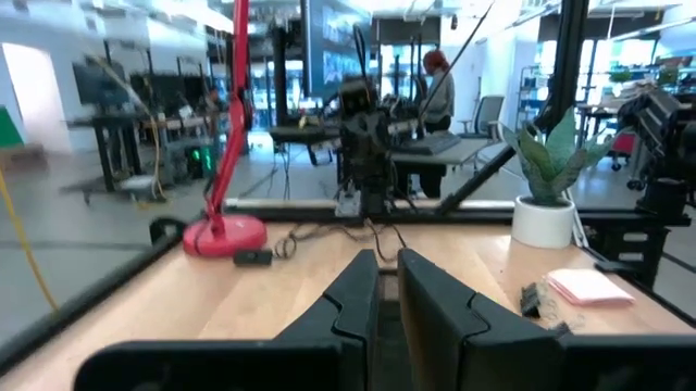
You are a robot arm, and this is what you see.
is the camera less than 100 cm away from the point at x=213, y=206 yep
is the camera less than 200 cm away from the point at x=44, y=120 nope
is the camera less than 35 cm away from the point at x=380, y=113 nope
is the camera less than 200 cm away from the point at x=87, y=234 nope
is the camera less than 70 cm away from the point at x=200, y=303 yep
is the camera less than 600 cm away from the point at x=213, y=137 yep
